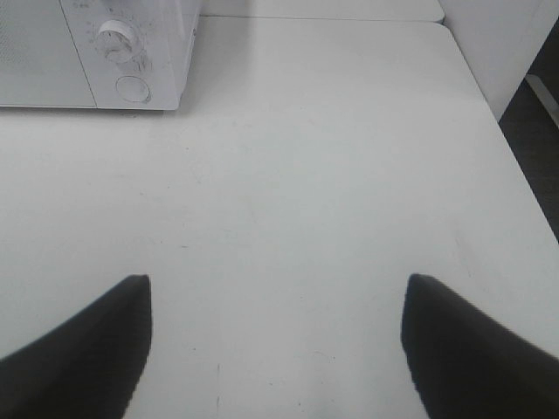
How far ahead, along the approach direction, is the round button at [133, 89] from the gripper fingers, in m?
0.399 meters forward.
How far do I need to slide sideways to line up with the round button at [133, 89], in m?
Roughly 0.154 meters to the left for the round button at [133, 89].
